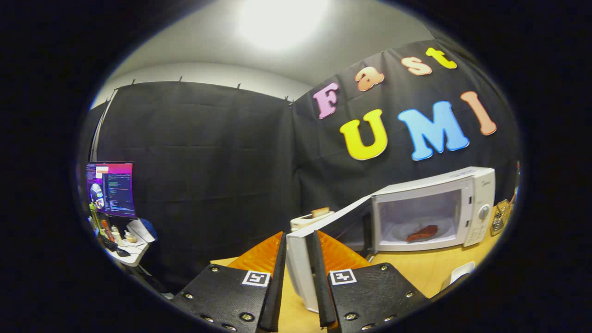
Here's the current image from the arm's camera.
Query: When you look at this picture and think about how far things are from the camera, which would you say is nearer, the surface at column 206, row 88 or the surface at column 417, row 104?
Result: surface at column 417, row 104
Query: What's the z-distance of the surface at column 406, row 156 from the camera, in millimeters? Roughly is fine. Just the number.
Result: 654
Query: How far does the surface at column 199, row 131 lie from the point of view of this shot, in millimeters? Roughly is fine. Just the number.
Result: 852
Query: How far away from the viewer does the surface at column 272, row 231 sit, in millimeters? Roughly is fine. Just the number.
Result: 1004
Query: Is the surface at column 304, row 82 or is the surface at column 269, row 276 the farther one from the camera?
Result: surface at column 304, row 82
